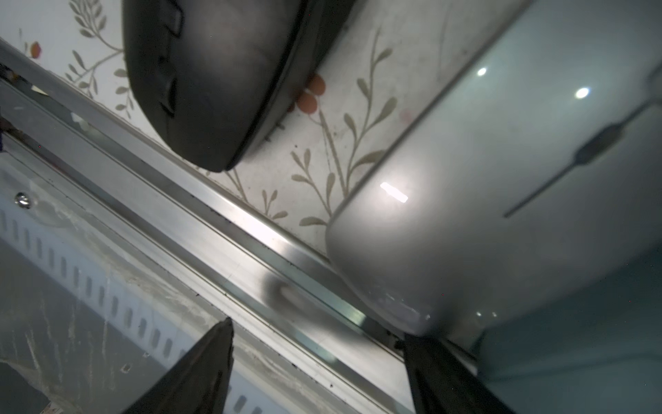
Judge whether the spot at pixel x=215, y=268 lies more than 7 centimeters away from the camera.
Yes.
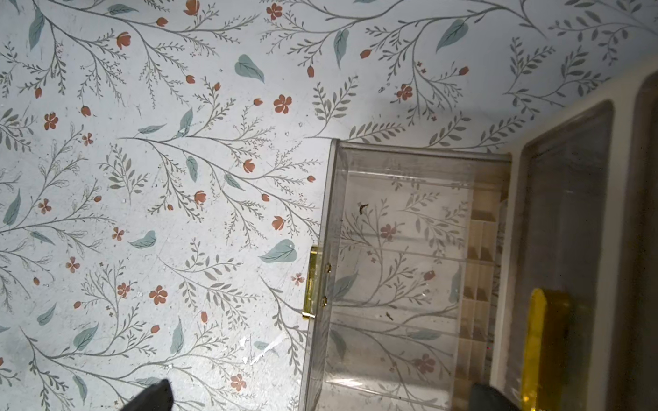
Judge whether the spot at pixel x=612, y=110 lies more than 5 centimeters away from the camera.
Yes.
